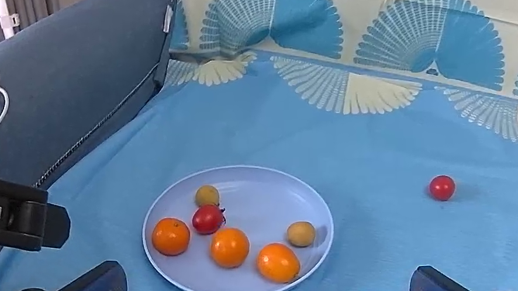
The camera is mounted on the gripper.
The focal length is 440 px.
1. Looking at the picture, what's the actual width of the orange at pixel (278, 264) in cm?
About 4.1 cm
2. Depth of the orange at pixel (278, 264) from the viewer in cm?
About 39.8 cm
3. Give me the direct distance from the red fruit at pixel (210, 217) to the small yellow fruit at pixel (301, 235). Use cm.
About 9.7 cm
